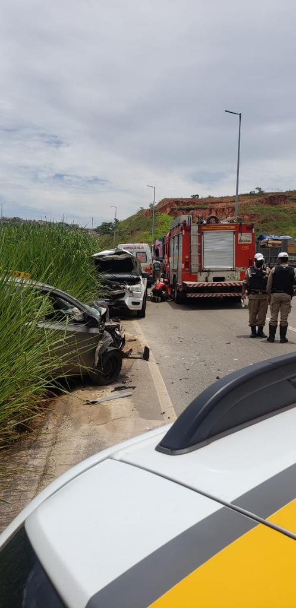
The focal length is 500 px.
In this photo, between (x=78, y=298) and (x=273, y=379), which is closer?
(x=273, y=379)

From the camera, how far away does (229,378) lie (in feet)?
5.24

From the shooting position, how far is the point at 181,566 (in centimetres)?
100

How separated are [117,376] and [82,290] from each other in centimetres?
421

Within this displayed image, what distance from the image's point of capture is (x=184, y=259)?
1639 cm

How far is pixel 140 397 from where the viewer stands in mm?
6270

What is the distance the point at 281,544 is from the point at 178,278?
16354mm

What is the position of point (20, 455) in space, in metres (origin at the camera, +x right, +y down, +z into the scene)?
(-1.14, 1.35, 4.47)

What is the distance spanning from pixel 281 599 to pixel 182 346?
8.95 m

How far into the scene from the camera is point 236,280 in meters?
16.3

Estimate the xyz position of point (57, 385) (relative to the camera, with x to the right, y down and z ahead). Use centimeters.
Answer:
(-118, 107, 656)

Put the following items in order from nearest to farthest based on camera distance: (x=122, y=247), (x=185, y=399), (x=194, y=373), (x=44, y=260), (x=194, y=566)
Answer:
(x=194, y=566), (x=185, y=399), (x=194, y=373), (x=44, y=260), (x=122, y=247)

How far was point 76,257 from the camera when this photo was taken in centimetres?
1184

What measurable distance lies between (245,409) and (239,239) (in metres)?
15.3

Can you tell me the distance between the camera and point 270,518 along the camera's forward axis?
42.4 inches

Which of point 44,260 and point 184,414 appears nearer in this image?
point 184,414

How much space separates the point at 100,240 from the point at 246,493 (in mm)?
17015

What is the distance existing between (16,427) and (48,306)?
1277 millimetres

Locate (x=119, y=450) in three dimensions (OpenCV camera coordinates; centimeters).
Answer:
(-9, 49, 168)

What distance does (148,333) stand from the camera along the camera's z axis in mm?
11469

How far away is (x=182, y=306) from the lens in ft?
56.4

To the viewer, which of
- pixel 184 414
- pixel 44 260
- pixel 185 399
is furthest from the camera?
pixel 44 260

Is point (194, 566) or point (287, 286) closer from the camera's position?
point (194, 566)
